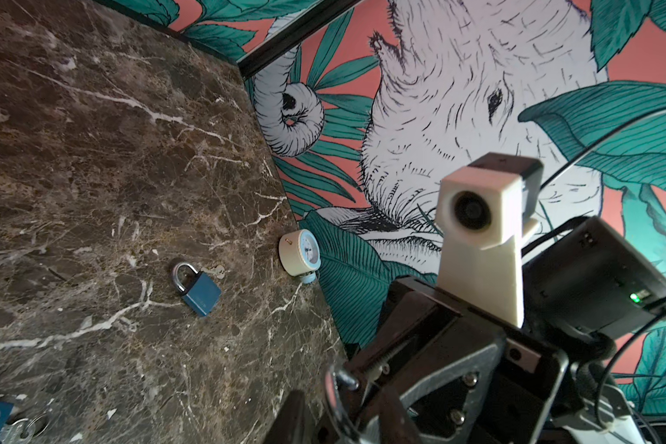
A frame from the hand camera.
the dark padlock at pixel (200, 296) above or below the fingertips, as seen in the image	above
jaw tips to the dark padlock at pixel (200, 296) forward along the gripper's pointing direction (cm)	25.3
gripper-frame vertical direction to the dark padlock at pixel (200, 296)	down
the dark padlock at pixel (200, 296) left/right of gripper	left
